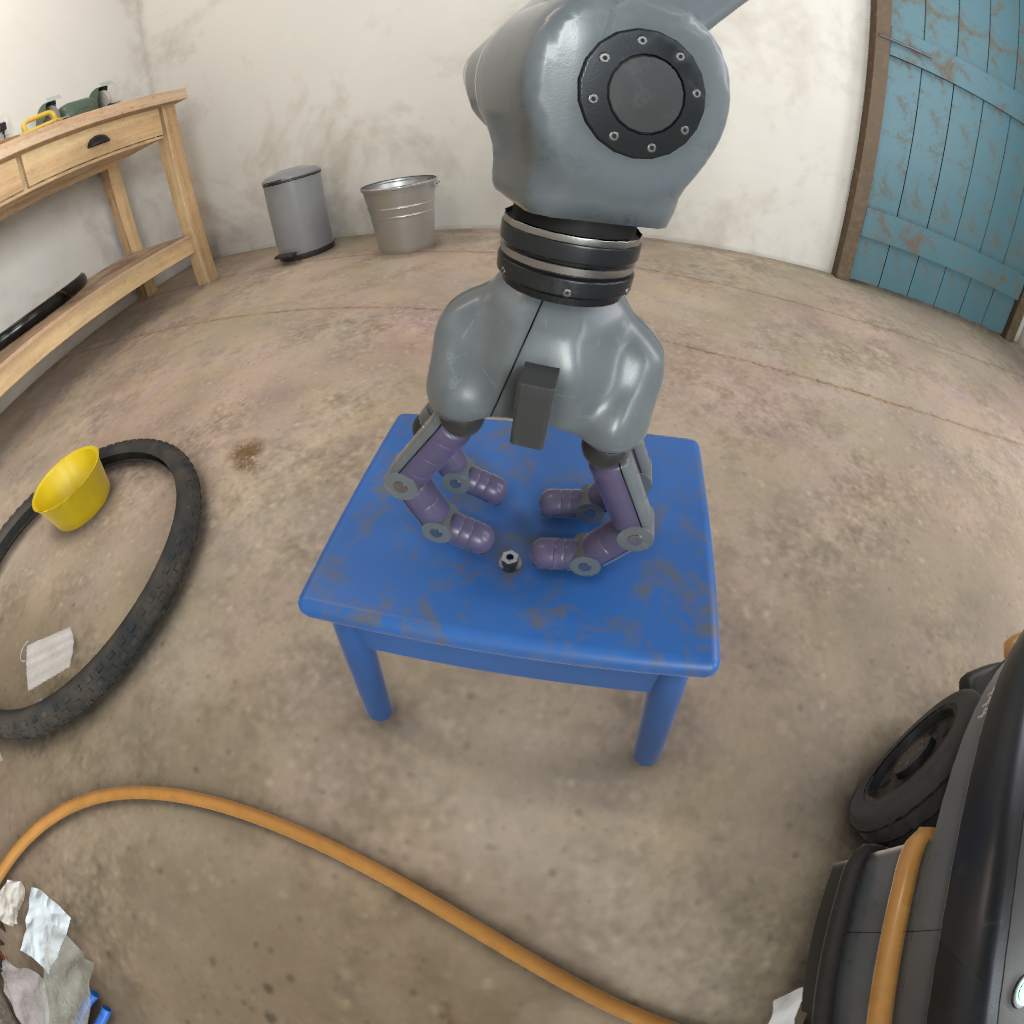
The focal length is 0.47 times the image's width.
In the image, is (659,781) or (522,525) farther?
(659,781)

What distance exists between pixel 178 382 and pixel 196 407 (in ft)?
0.670

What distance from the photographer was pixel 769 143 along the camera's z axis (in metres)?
1.190

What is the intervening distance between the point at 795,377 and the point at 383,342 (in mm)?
915

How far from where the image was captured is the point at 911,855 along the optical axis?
18.6 cm

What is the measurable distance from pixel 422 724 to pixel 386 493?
0.818ft

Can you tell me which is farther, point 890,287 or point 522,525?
point 890,287

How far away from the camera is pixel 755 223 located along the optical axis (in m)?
1.432

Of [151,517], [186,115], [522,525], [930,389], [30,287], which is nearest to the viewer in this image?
[522,525]

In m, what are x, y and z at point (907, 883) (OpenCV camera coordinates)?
(0.260, 0.244, 0.173)

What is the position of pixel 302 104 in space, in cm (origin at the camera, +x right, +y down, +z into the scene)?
(-87.0, -169.2, 137.3)

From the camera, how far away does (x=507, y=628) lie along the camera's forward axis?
0.284 metres

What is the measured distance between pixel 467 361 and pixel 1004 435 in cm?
140.5

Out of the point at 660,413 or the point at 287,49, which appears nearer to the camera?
the point at 660,413

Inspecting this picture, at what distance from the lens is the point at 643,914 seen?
1.037 feet

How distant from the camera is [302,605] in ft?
0.990

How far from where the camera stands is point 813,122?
1069 mm

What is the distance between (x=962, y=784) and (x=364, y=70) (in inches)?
92.17

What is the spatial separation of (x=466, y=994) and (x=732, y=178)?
6.935 feet

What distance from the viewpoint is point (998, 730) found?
0.174 m

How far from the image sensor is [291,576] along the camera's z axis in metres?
0.592

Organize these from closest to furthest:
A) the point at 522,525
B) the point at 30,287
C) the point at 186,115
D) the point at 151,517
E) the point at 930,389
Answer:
the point at 522,525
the point at 151,517
the point at 930,389
the point at 30,287
the point at 186,115

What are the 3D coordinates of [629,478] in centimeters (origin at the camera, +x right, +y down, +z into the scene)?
(5.8, -1.6, 23.3)
